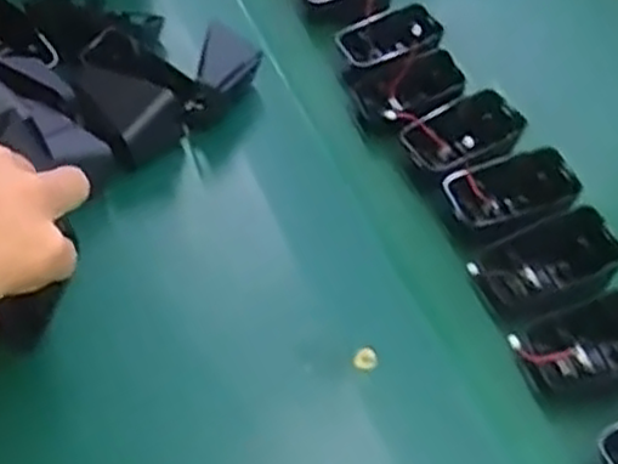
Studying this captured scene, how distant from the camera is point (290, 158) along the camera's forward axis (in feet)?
1.723

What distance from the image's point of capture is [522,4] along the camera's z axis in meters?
1.126

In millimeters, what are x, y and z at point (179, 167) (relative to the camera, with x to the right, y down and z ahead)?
(-79, -40, 514)

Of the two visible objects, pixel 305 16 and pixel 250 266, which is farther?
pixel 305 16

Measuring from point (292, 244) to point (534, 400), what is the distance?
151mm

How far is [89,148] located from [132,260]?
74mm

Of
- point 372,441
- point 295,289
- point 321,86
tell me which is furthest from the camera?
point 321,86

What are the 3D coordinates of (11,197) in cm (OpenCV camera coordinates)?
(-11.6, -1.4, 32.5)

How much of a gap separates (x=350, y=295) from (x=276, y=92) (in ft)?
0.588

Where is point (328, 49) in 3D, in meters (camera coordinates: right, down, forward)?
(0.014, -0.134, 0.622)

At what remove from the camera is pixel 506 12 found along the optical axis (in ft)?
3.824

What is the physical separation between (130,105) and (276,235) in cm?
11.7

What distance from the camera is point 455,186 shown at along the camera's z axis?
1.652 ft

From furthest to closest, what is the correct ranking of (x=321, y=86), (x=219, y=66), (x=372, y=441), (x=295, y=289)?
1. (x=321, y=86)
2. (x=219, y=66)
3. (x=295, y=289)
4. (x=372, y=441)

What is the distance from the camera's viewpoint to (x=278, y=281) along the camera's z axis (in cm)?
45.1

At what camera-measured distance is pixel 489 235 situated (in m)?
0.474

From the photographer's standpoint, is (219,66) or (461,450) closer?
(461,450)

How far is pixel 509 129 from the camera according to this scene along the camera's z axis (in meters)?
0.525

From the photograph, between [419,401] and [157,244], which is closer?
[419,401]

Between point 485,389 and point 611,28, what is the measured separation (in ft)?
2.246

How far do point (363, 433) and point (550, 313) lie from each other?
0.115 meters

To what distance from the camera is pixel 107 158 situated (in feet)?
1.588

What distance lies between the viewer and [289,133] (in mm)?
544
